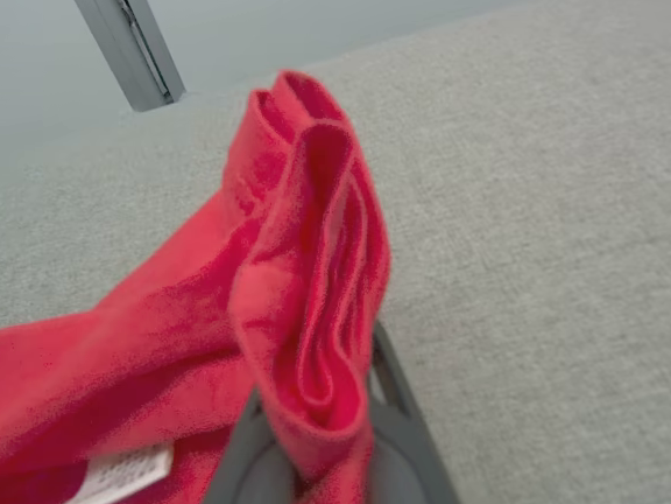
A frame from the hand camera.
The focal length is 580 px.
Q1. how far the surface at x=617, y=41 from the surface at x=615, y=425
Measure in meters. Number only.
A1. 0.215

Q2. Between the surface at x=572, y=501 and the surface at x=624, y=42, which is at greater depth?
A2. surface at x=624, y=42

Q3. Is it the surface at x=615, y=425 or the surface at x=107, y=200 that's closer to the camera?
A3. surface at x=615, y=425

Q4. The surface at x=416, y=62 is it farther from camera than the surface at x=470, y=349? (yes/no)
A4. Yes

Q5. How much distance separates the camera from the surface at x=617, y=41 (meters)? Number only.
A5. 0.282

